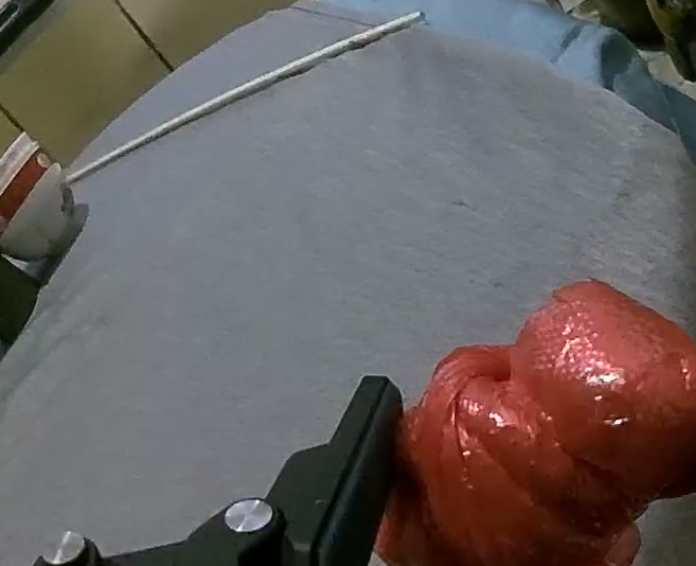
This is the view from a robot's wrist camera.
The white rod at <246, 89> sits 0.592 m from the camera.
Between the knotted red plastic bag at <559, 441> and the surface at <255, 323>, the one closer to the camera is the knotted red plastic bag at <559, 441>.
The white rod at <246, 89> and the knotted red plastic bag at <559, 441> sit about 0.556 m from each other.
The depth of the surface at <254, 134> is 0.534 m.
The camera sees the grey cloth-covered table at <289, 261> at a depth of 0.399 m.
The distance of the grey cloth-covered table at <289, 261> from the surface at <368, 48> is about 0.211 m.
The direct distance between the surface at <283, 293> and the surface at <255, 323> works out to 0.025 m.
